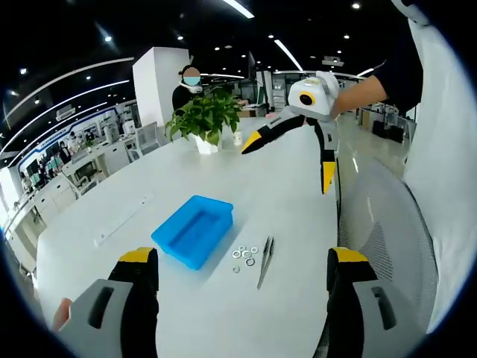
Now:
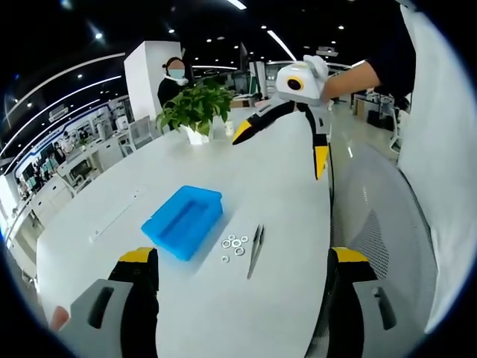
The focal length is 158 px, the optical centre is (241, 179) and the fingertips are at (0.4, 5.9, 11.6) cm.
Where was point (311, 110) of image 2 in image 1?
[320, 125]
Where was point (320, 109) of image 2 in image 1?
[329, 125]
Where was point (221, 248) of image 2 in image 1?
[231, 258]
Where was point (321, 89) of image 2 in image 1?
[331, 105]
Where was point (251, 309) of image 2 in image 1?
[260, 318]
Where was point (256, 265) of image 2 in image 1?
[265, 276]
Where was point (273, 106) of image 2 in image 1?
[283, 119]
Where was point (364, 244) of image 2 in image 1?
[369, 255]
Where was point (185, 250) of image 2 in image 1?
[195, 259]
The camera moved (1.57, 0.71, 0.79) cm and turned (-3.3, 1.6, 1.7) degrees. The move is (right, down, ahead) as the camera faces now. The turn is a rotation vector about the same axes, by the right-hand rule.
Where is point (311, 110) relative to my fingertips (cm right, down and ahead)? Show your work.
Match in image 1: (320, 125)
Lens distortion: too large to triangulate
Depth ≈ 22.8 cm
Right of the camera ≈ 11.7 cm
Down from the camera ≈ -11.7 cm
From the fingertips = (right, down, depth) − fingertips = (11.7, -11.7, 22.8) − (0.4, 5.9, 11.6) = (11.3, -17.6, 11.2) cm
Between the fingers? no
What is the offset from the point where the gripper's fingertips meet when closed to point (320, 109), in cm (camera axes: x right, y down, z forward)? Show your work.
Match in image 1: (329, 125)
Lens distortion: too large to triangulate
Depth ≈ 22.3 cm
Right of the camera ≈ 13.2 cm
Down from the camera ≈ -11.9 cm
From the fingertips = (right, down, depth) − fingertips = (13.2, -11.9, 22.3) − (0.4, 5.9, 11.6) = (12.8, -17.8, 10.7) cm
Between the fingers? no
